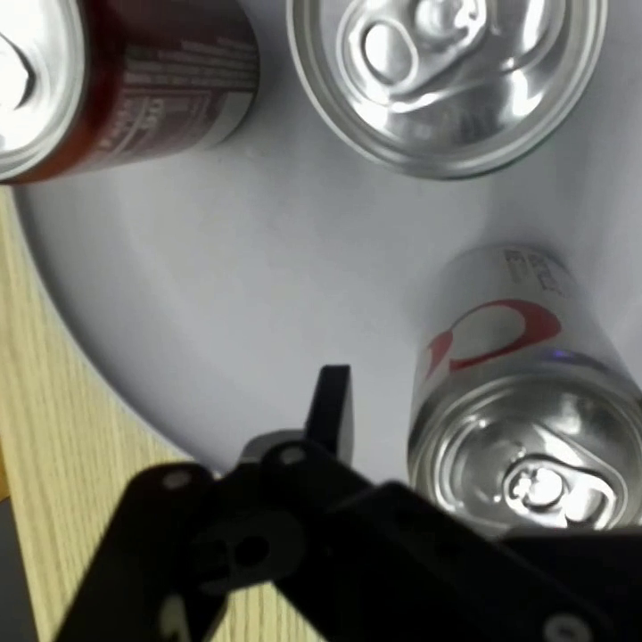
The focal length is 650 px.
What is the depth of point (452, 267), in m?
0.227
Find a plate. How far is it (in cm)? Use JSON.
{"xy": [239, 257], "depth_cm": 23.6}
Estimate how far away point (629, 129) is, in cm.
21.3
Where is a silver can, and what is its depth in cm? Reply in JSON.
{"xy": [445, 81], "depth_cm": 11.4}
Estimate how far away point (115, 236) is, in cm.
23.5
